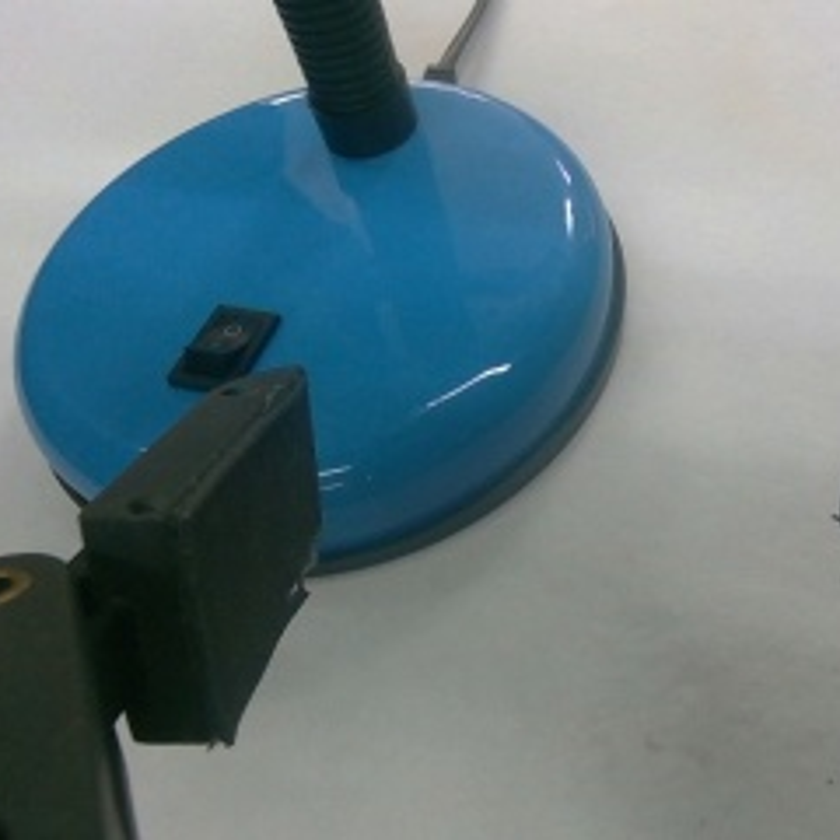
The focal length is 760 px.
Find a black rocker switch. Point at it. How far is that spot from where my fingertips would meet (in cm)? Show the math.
Where the fingertips would meet: at (586, 478), depth ≈ 11.2 cm
Black rocker switch: at (222, 355), depth ≈ 14.7 cm
Forward = object depth - fingertip depth = 14.7 - 11.2 = 3.5 cm
Right of the fingertips ≈ -6.8 cm
Down from the fingertips ≈ -2.1 cm
Straight-line distance = sqrt(forward^2 + right^2 + down^2) = sqrt(3.5^2 + (-6.8)^2 + (-2.1)^2) = 7.9 cm
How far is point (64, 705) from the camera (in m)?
0.054
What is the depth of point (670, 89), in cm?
22.7
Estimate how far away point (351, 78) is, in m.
0.170
